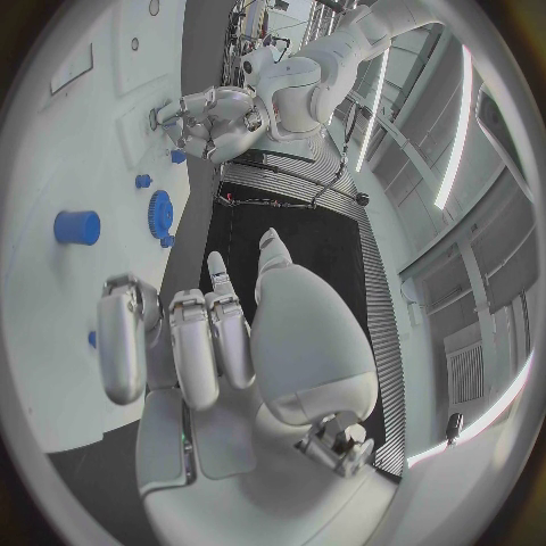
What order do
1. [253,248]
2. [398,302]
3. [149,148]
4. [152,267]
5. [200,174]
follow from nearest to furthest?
[149,148]
[152,267]
[200,174]
[253,248]
[398,302]

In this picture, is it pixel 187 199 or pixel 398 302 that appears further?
pixel 398 302

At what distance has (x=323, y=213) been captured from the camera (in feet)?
3.995

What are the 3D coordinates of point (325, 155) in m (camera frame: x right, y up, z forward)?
(0.936, 1.522, 2.103)

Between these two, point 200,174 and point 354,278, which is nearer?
point 200,174

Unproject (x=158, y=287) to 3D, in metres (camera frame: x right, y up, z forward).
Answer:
(-0.193, -0.021, 0.231)

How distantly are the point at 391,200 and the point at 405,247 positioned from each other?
963 millimetres

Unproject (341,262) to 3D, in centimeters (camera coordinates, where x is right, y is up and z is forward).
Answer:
(58.6, 6.7, 113.4)

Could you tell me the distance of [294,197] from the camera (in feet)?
3.704

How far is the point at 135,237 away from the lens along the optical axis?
0.153 metres

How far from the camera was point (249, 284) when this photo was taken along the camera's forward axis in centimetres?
89.8

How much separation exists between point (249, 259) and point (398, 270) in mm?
1945

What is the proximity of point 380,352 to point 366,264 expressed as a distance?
674mm

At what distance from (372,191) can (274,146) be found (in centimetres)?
243.4

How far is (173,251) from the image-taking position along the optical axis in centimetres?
29.6

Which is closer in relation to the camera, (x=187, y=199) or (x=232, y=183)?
(x=187, y=199)

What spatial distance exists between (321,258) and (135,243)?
3.563ft

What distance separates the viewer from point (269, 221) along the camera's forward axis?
104.6 centimetres

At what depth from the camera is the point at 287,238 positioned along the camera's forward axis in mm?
1047

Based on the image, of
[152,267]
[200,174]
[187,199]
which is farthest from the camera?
[200,174]

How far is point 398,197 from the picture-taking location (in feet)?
7.279

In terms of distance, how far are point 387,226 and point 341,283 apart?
5.253 ft

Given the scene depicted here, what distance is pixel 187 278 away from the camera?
416 mm
